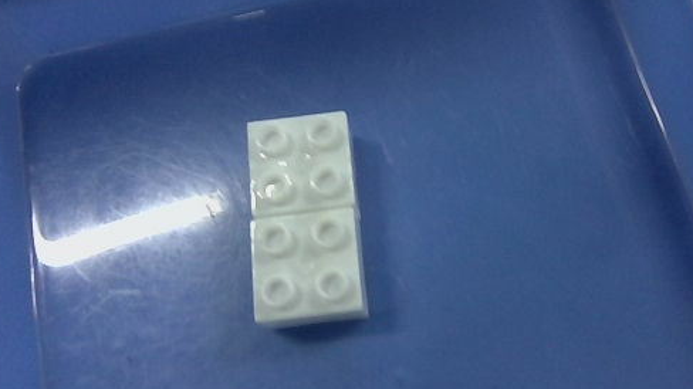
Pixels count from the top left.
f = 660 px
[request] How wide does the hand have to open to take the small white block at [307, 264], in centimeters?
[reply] 3.2 cm
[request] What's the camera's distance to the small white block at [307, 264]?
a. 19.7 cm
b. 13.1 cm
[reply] a.
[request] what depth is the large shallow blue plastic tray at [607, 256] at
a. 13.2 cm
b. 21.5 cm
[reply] b.
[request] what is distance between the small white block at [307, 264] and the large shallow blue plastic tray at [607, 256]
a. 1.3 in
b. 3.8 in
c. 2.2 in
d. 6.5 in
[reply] b.
